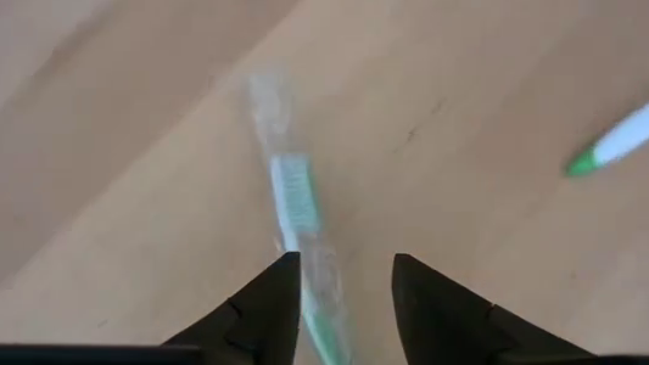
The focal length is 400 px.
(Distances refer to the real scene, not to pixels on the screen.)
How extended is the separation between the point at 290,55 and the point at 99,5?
8.0 centimetres

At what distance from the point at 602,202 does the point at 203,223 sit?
18.4 cm

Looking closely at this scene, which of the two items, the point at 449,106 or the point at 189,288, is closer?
the point at 189,288

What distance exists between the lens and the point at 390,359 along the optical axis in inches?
6.75

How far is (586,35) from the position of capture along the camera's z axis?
0.628ft

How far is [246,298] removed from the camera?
74 mm

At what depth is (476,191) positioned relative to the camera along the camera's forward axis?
180 mm

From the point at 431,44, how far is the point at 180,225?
13.4 centimetres

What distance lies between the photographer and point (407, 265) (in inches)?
3.80

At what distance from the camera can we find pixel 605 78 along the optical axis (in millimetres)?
192

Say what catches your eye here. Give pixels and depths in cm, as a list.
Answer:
- wrapped green toothbrush [296, 197]: 16.6 cm

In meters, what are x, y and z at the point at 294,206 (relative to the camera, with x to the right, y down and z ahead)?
(-0.013, 0.010, 0.167)

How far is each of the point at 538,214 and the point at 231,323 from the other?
16.7 cm

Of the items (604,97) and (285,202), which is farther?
(604,97)

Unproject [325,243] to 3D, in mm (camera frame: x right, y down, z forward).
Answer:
(0, 27, 169)

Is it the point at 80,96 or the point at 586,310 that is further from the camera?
the point at 586,310

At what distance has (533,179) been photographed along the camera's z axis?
185 millimetres

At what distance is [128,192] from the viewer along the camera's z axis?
15.7 centimetres
